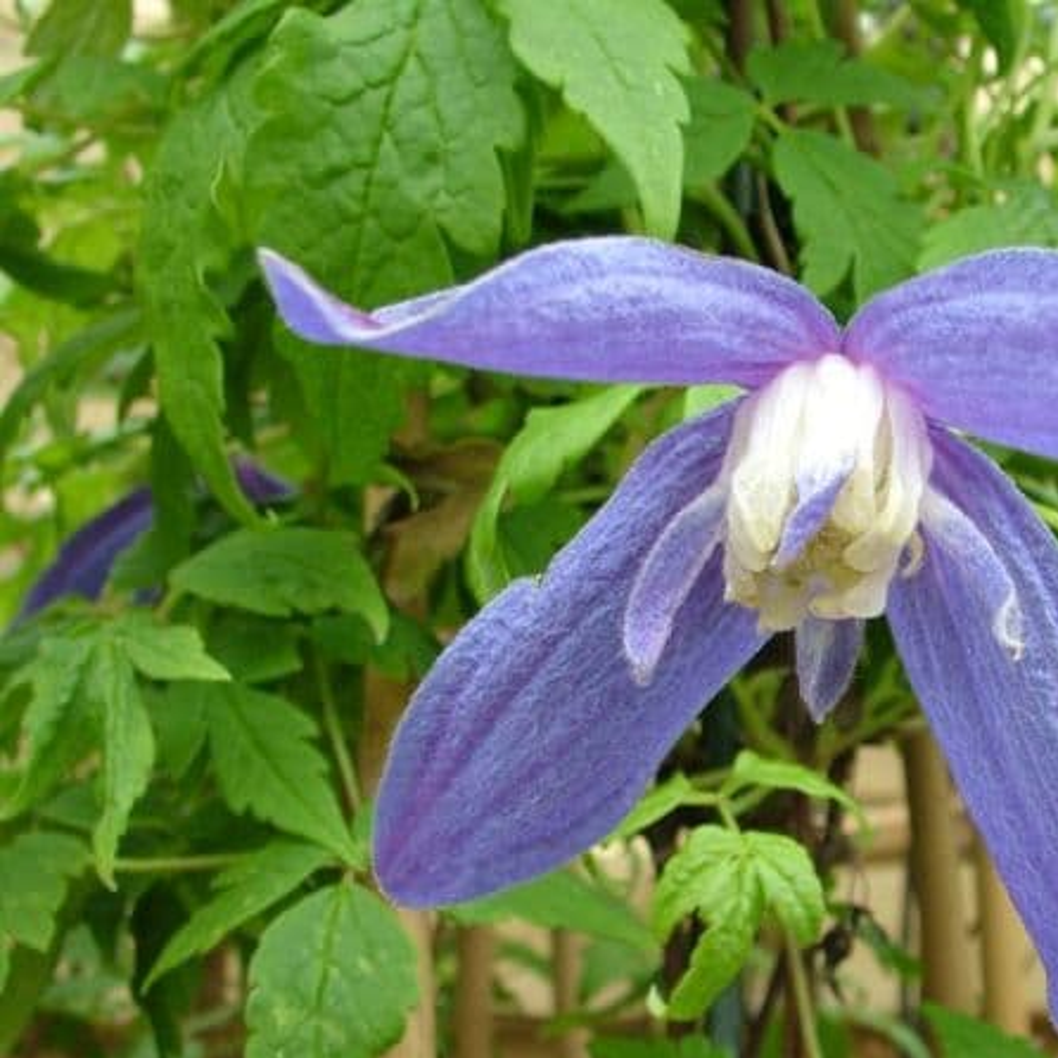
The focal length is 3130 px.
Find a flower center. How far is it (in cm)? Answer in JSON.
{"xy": [821, 494], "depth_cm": 20.4}
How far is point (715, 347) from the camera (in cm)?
20.8
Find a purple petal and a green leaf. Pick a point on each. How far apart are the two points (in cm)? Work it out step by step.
Purple petal: at (1044, 769), depth ≈ 21.7 cm
Green leaf: at (186, 278), depth ≈ 24.7 cm
Offset in the image plane ≈ 7.6 cm
Depth offset = 24.7 - 21.7 = 3.0 cm
Total distance = sqrt(offset in the image plane^2 + depth offset^2) = sqrt(7.6^2 + 3.0^2) = 8.2 cm
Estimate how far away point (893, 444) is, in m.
0.212
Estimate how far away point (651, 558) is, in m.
0.217
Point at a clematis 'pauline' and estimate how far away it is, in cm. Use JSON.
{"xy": [833, 561], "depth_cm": 21.3}
